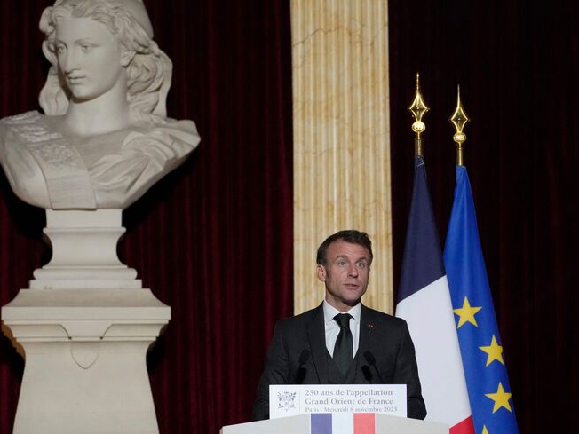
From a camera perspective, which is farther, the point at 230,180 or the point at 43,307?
the point at 230,180

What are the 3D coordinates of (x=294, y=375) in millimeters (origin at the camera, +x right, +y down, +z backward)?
(16, 519, -7910)

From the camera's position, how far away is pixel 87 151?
440 inches

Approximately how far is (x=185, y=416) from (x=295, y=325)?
4.49 metres

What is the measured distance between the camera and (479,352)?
1121 centimetres

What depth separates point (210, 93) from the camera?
41.9 ft

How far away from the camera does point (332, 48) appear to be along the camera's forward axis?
503 inches

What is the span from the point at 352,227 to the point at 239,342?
0.84 m

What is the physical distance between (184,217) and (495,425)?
234 cm

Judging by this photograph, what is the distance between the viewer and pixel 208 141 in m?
12.7

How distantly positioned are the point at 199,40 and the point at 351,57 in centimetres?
81

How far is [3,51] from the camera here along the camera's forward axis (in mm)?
12585

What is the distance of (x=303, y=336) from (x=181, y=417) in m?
4.54

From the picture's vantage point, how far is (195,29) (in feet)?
42.1

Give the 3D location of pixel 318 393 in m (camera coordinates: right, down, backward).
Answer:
(0.08, 0.49, -6.71)

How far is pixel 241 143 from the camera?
41.9 ft

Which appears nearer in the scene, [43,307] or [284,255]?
[43,307]

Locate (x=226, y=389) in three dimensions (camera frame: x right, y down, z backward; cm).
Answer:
(-33, 89, -1254)

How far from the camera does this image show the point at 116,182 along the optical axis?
11074 mm

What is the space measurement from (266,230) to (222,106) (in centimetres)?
70

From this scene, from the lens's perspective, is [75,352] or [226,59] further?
[226,59]
